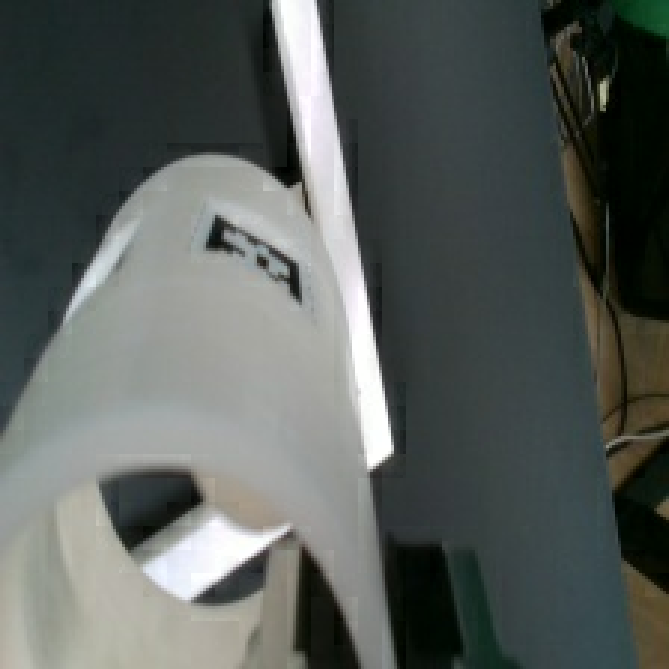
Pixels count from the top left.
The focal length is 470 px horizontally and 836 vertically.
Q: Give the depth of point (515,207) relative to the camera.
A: 0.339 m
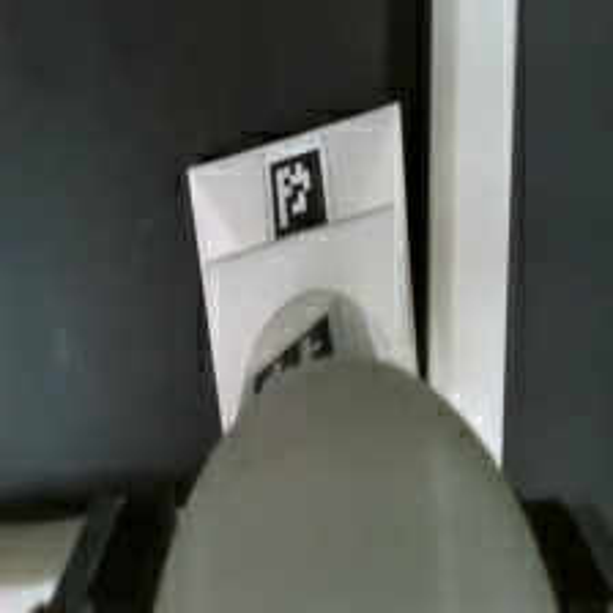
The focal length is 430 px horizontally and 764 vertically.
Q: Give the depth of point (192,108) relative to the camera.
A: 0.177 m
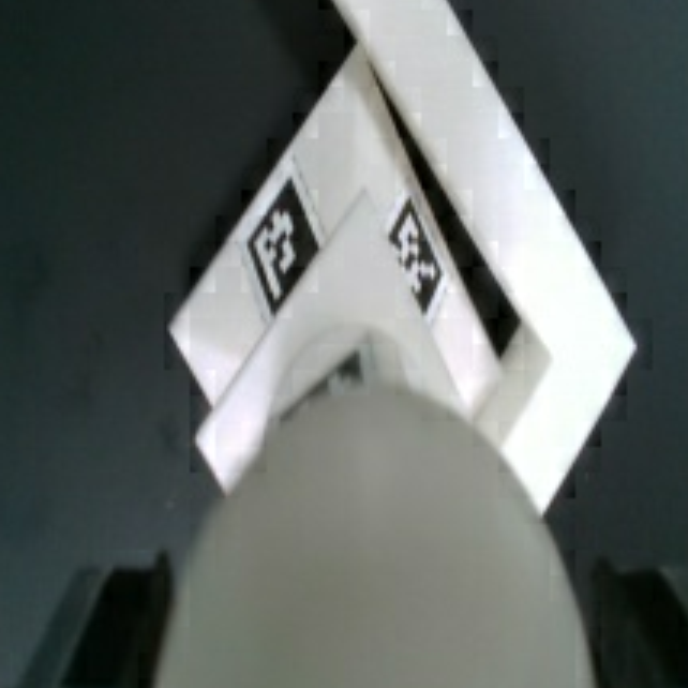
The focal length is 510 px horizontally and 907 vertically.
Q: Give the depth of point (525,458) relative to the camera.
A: 0.166 m
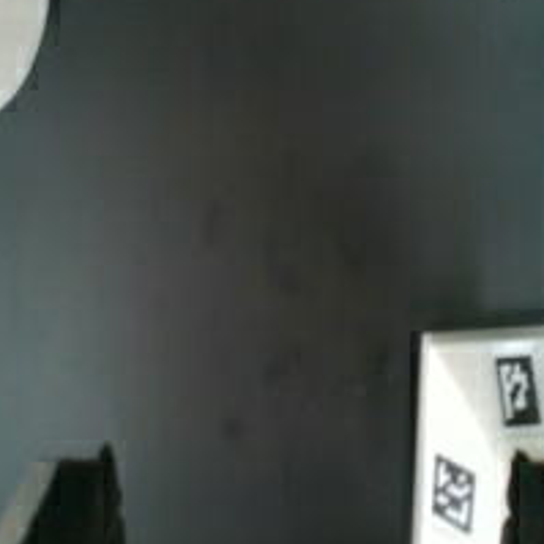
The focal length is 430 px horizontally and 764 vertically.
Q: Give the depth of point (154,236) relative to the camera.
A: 0.216 m
